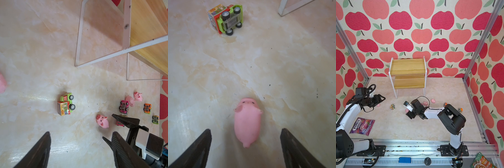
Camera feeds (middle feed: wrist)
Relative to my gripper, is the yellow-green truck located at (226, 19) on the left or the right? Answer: Left.
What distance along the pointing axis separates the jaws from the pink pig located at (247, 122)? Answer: 0.9 centimetres.
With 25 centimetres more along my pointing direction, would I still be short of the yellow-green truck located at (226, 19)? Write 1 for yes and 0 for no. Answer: 0
